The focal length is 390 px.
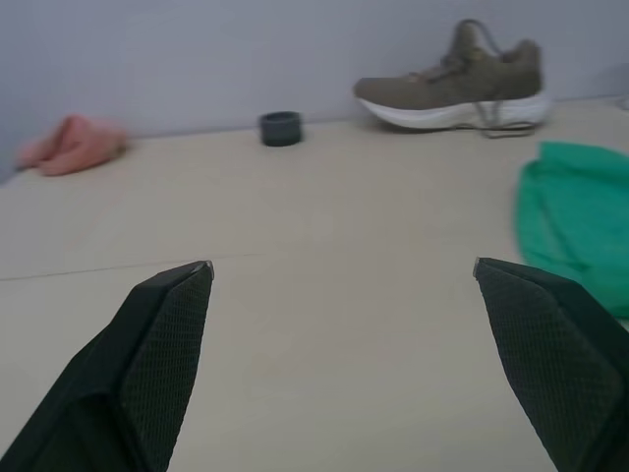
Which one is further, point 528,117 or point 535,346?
point 528,117

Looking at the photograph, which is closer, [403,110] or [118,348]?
[118,348]

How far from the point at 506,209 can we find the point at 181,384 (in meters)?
0.350

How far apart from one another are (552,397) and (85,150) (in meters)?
0.615

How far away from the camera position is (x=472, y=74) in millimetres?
512

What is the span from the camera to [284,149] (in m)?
0.547

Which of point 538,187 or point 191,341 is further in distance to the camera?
point 538,187

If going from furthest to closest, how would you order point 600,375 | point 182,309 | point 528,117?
point 528,117, point 182,309, point 600,375

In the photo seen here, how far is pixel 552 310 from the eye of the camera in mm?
71

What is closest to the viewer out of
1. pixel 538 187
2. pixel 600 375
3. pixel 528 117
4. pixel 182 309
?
pixel 600 375

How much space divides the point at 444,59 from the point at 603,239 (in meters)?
0.349

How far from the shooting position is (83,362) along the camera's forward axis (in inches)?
2.42

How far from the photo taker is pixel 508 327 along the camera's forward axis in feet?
0.285

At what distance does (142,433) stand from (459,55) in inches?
22.51

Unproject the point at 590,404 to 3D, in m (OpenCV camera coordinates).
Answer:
(0.045, 0.027, 0.062)

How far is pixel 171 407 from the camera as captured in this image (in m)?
0.074

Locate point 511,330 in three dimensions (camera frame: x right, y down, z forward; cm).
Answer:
(4.4, 2.0, 8.6)

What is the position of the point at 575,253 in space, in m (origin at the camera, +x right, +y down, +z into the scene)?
(0.191, 0.010, 0.281)

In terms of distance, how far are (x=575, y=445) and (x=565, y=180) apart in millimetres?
365

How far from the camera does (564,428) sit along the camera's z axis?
0.068 meters

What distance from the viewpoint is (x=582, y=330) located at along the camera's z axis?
0.210 feet

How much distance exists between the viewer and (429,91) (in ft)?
1.744

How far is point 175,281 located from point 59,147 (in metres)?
0.594
